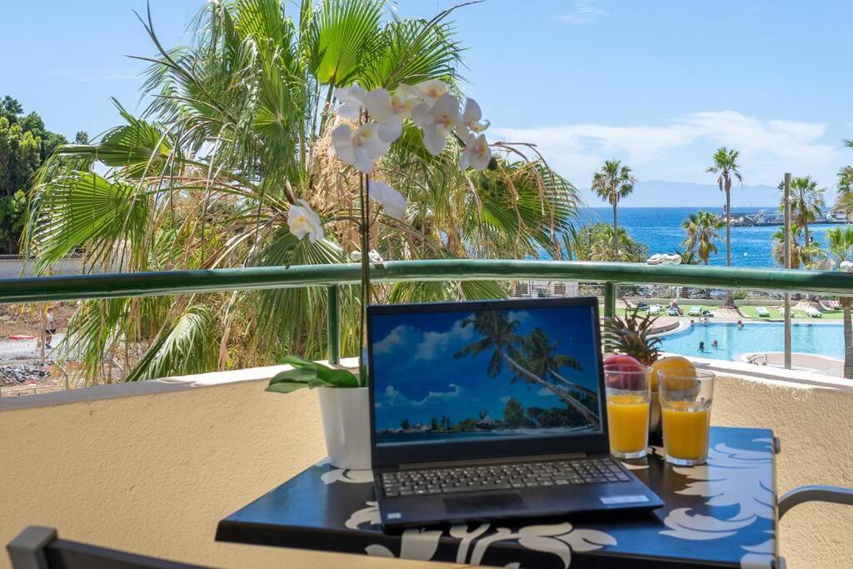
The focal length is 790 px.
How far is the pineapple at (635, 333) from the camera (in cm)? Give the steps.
Edges: (602, 339), (661, 339)
Physical size ~ 9.6 cm
Size in pixels = 661 - 602 = 59 px
Depth = focal length * physical size / size in pixels = 790 * 9.6 / 59 = 128.5 cm
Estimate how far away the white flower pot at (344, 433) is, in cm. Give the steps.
Edges: (342, 387), (346, 469)
Physical size ~ 11.9 cm
Size in pixels = sqrt((346 - 342)**2 + (469 - 387)**2) = 82 px
Depth = focal length * physical size / size in pixels = 790 * 11.9 / 82 = 114.6 cm
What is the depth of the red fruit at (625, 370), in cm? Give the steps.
Edges: (604, 374), (646, 374)
Physical size ~ 6.0 cm
Size in pixels = 646 - 604 = 42 px
Depth = focal length * physical size / size in pixels = 790 * 6.0 / 42 = 112.9 cm
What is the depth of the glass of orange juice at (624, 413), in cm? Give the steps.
Edges: (627, 355), (627, 459)
Physical size ~ 14.8 cm
Size in pixels = 459 - 355 = 104 px
Depth = focal length * physical size / size in pixels = 790 * 14.8 / 104 = 112.4 cm
